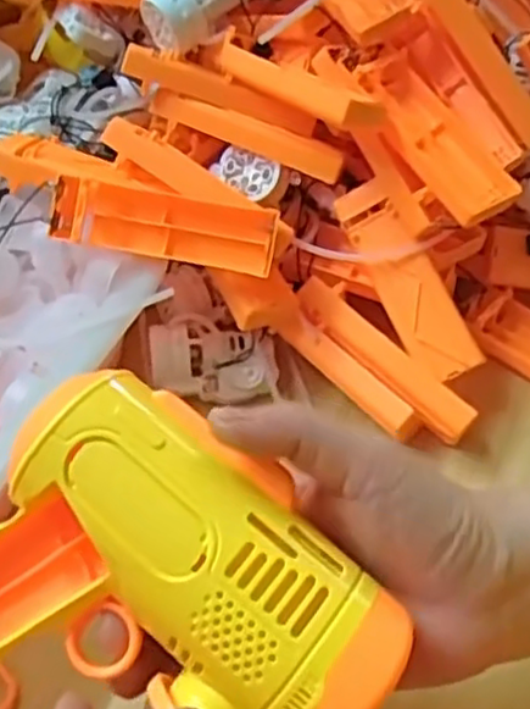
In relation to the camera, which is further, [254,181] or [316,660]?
[254,181]

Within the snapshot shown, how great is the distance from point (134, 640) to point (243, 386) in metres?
0.187

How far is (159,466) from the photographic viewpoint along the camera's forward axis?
25.9 cm

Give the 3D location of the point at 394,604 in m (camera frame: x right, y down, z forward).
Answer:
(0.040, 0.078, 0.267)

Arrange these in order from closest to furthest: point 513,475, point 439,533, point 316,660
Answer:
1. point 316,660
2. point 439,533
3. point 513,475

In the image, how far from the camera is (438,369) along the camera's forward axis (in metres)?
0.410

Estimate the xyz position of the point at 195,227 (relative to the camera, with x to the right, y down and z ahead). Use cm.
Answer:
(-3.4, -6.2, 39.6)

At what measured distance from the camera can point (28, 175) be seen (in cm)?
41.1

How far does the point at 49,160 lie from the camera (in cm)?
41.1

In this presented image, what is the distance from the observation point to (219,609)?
0.815ft

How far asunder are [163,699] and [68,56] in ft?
1.191

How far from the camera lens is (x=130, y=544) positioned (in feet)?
0.836

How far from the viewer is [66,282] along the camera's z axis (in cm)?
41.8

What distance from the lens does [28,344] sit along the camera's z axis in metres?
0.389

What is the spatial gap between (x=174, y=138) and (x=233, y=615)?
0.905ft

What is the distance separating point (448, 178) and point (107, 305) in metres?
0.176

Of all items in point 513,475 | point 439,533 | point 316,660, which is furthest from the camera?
point 513,475

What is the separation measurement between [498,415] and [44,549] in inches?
9.74

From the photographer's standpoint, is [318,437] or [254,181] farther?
[254,181]

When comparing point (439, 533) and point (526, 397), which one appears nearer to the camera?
point (439, 533)

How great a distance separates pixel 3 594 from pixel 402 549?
5.40 inches

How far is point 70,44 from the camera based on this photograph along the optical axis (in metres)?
0.462

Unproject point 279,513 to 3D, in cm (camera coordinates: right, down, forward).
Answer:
(0.5, 5.0, 26.7)
